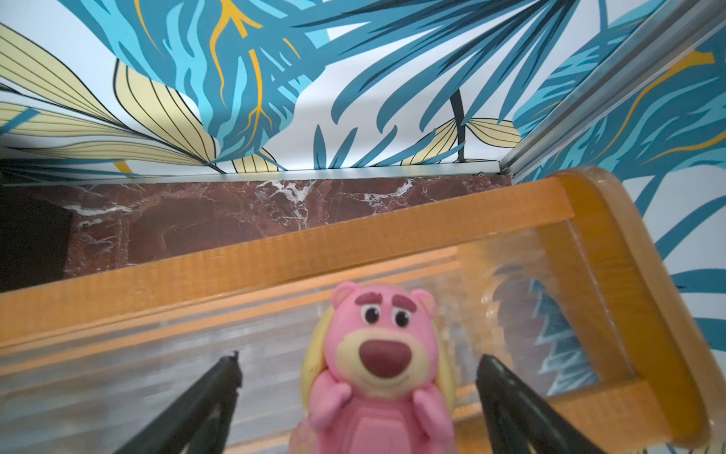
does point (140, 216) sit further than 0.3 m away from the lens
yes
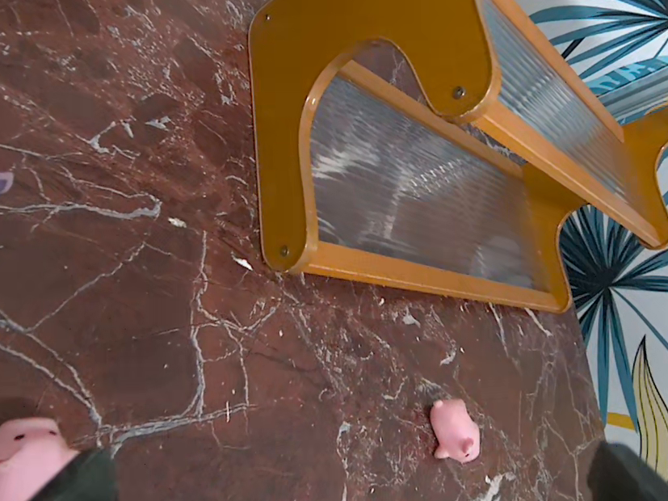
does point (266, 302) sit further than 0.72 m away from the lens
no
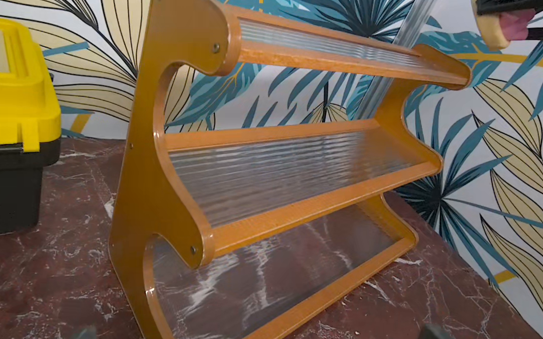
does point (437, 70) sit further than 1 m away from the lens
no
